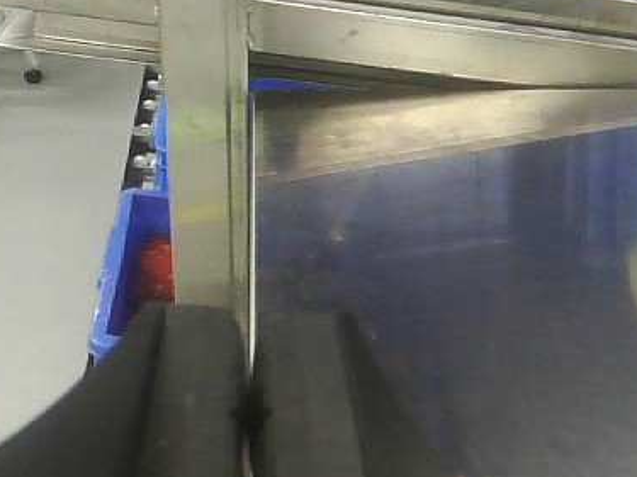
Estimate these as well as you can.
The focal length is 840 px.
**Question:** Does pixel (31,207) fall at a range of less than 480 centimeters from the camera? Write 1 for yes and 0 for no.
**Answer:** 1

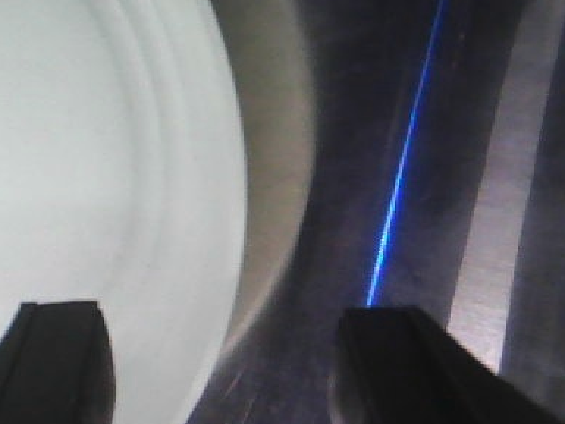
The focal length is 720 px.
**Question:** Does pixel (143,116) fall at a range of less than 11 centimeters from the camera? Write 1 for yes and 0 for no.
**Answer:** 0

